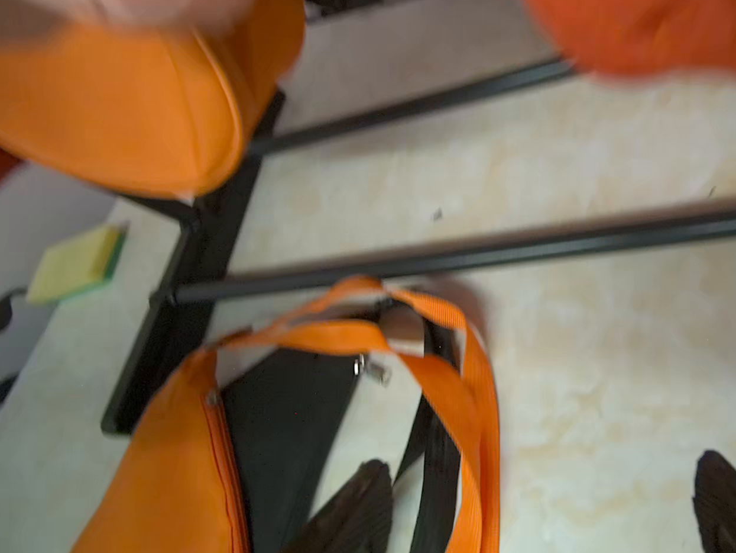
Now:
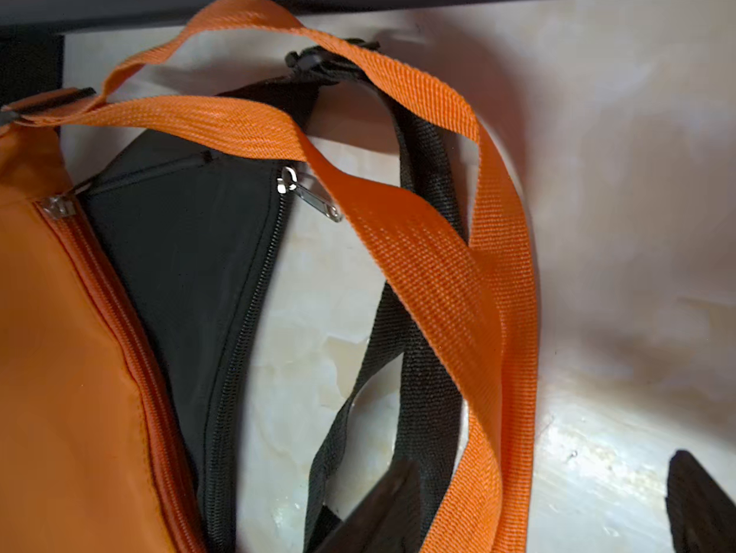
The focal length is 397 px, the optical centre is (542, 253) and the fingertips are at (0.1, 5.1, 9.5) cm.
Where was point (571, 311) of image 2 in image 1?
[514, 411]
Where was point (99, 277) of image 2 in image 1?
[224, 444]
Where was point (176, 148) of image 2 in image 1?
[294, 355]
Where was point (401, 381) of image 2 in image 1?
[422, 471]
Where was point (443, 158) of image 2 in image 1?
[447, 341]
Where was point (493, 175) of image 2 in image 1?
[473, 346]
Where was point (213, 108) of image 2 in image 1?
[331, 329]
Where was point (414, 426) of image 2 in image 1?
[430, 498]
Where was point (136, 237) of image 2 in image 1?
[252, 415]
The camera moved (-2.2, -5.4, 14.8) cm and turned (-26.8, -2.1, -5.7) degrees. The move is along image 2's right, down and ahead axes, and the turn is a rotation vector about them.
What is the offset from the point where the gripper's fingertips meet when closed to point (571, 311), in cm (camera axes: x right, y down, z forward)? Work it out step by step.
Same point in image 1: (514, 411)
Lens distortion: small, but non-square pixels can throw off triangulation
Depth by eye ≈ 14.2 cm
Right of the camera ≈ 1.0 cm
Down from the camera ≈ 1.9 cm
From the fingertips = (right, down, depth) - fingertips = (1.0, 1.9, 14.2) - (0.1, 5.1, 9.5) = (0.9, -3.2, 4.7) cm
Between the fingers? no
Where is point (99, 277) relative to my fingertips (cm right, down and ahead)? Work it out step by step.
Same point in image 1: (224, 444)
Lens distortion: small
With the camera's turn undone = (224, 444) rotated by (26.8, 2.1, 5.7) degrees = (265, 216)
Disparity in x = 265 - 99 = 166 px
Pixels from centre = 265 - 542 = -277 px
Depth = (focal length · move right - pixels from centre · move ahead) / disparity = (397 · (-2.2) - (-277) · 14.8) / 166 = (-873.4 - (-4099.6)) / 166 = 3226.2 / 166 = 19.4 cm
Right of the camera = (x - centre x) · depth / focal length = (99 - 542) · 19.4 / 397 = -21.6 cm
Down from the camera = (y - centre y) · depth / focal length = (277 - 253) · 19.4 / 397 = 1.2 cm
From the fingertips = (right, down, depth) - fingertips = (-21.6, 1.2, 19.4) - (0.1, 5.1, 9.5) = (-21.7, -3.9, 9.9) cm
Between the fingers? no
